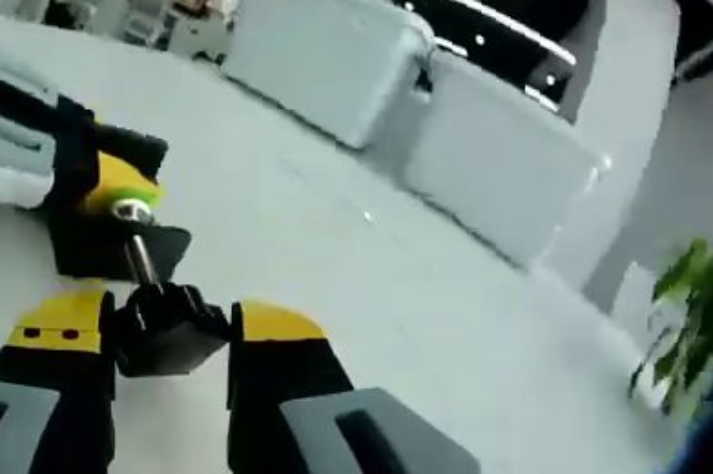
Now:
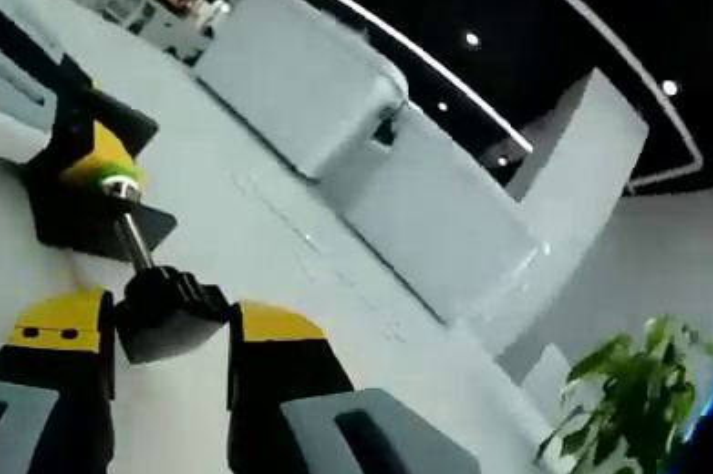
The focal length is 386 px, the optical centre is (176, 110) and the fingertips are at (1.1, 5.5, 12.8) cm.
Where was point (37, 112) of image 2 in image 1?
[35, 158]
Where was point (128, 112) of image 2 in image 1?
[131, 136]
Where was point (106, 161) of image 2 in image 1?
[118, 187]
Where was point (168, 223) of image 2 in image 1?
[183, 238]
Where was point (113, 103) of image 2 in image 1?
[114, 131]
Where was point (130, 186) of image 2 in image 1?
[140, 208]
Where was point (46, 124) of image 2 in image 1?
[46, 168]
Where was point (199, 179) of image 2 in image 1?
[241, 179]
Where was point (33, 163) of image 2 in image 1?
[44, 205]
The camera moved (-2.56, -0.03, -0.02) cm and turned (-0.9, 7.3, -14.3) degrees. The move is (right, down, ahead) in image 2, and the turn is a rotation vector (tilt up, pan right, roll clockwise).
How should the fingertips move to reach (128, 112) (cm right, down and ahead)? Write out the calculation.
In image 1: (131, 136)
Lens distortion: small
Corrected for the turn = (131, 136) rotated by (0.9, -7.3, 14.3) degrees = (76, 112)
Shift in x = 76 − 128 = -52 px
Pixels from centre = 76 − 176 = -100 px
Depth = (focal length × move right − pixels from centre × move ahead) ÷ shift = (386 × (-2.56) − (-100) × (-0.02)) ÷ (-52) = (-988.16 − 2) ÷ (-52) = -990.16 ÷ (-52) = 19.0 cm
Right of the camera = (x − centre x) × depth ÷ focal length = (128 − 176) × 19.0 ÷ 386 = -2.4 cm
Down from the camera = (y − centre y) × depth ÷ focal length = (112 − 110) × 19.0 ÷ 386 = 0.1 cm
Offset = (right, down, depth) − fingertips = (-2.4, 0.1, 19.0) − (1.1, 5.5, 12.8) = (-3.5, -5.4, 6.2) cm
Would the fingertips close on that exact spot? no
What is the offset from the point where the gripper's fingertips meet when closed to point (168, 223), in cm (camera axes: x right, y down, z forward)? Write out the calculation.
In image 1: (183, 238)
Lens distortion: small
Corrected for the turn = (183, 238) rotated by (0.9, -7.3, 14.3) degrees = (103, 224)
Shift in x = 103 − 168 = -65 px
Pixels from centre = 103 − 176 = -73 px
Depth = (focal length × move right − pixels from centre × move ahead) ÷ shift = (386 × (-2.56) − (-73) × (-0.02)) ÷ (-65) = (-988.16 − 1.46) ÷ (-65) = -989.62 ÷ (-65) = 15.2 cm
Right of the camera ≈ -0.3 cm
Down from the camera ≈ 4.6 cm
Offset = (right, down, depth) − fingertips = (-0.3, 4.6, 15.2) − (1.1, 5.5, 12.8) = (-1.4, -0.9, 2.4) cm
Would the fingertips close on that exact spot? no
